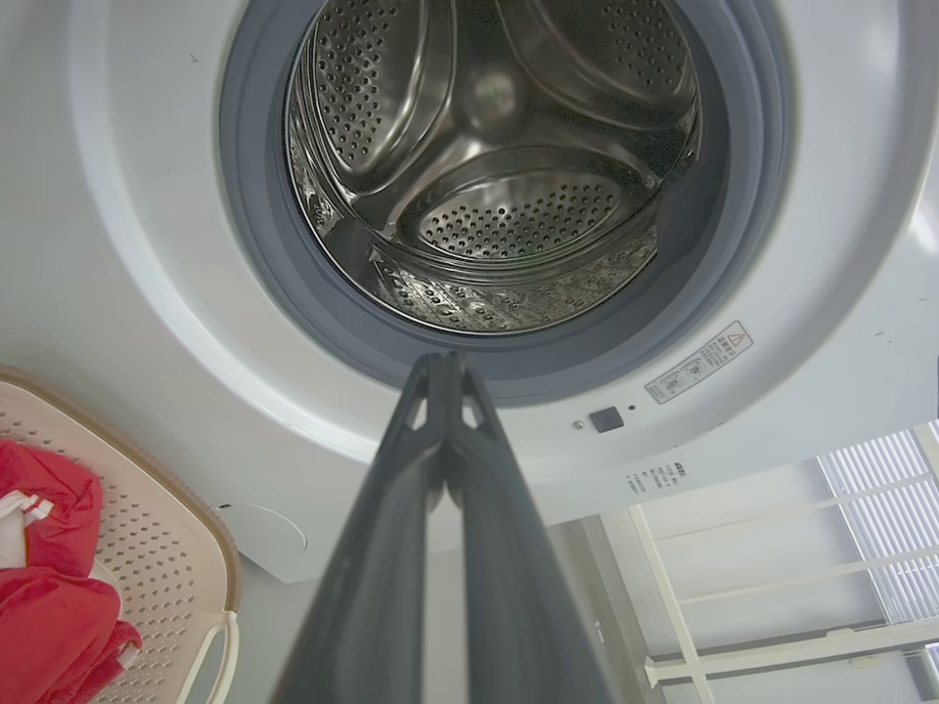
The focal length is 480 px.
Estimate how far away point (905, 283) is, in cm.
29.0
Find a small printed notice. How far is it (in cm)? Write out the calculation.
Position in the image: (727, 345)
Opposite edges: (654, 397), (746, 331)
Apparent size = √((746 - 654)² + (397 - 331)²) = 113 px
True size ≈ 8.3 cm
Depth = focal length × true size / apparent size = 480 × 8.3 / 113 = 35.3 cm
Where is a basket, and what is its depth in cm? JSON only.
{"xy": [166, 550], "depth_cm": 43.6}
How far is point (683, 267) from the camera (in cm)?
33.2
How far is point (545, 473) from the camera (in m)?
0.431
